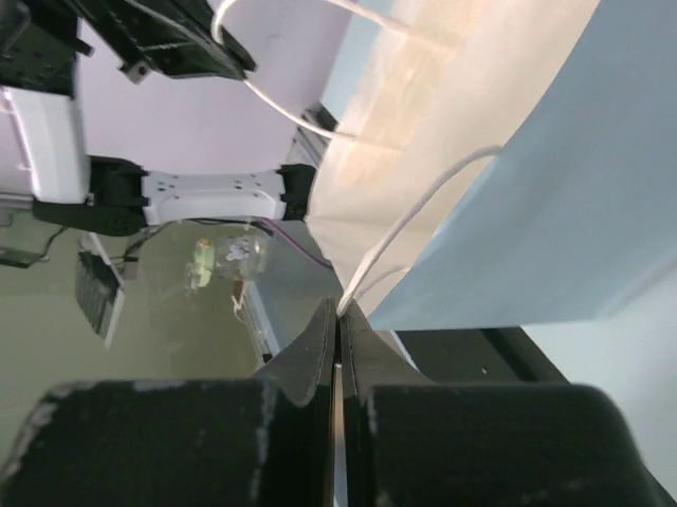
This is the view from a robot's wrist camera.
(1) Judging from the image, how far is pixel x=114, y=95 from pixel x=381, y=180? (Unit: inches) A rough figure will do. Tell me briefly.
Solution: That's roughly 26 inches.
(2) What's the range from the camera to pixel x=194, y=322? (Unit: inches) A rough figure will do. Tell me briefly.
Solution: Estimated at 85 inches.
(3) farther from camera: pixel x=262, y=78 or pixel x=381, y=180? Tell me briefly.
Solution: I think pixel x=262, y=78.
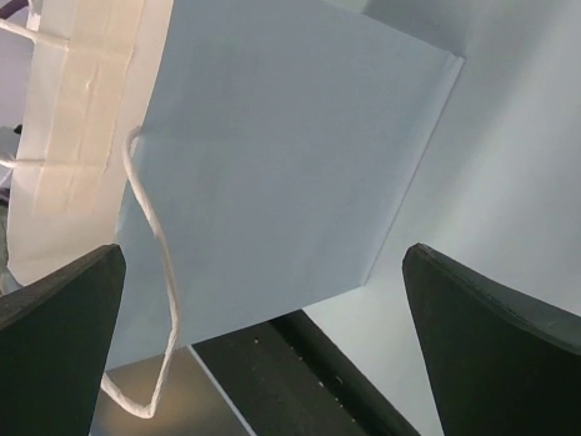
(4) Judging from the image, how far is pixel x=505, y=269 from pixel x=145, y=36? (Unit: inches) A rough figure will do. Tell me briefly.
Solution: That's roughly 12 inches.
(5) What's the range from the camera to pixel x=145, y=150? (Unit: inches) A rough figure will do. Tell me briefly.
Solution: Estimated at 8 inches.
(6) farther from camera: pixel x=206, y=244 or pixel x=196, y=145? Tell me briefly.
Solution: I think pixel x=206, y=244.
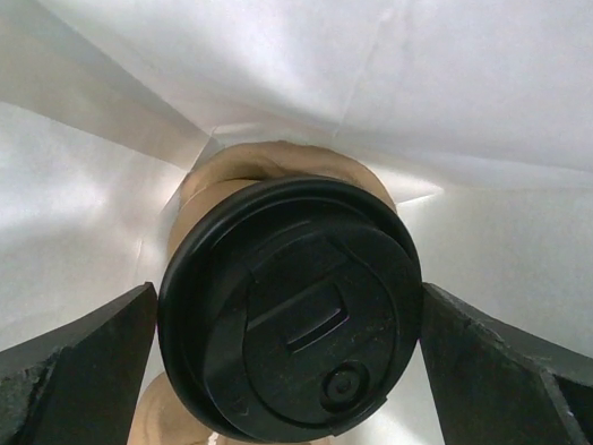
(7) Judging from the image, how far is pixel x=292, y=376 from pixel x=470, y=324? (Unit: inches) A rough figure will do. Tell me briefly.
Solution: That's roughly 2 inches.
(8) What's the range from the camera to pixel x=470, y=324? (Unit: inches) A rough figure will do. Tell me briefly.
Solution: Estimated at 4 inches.
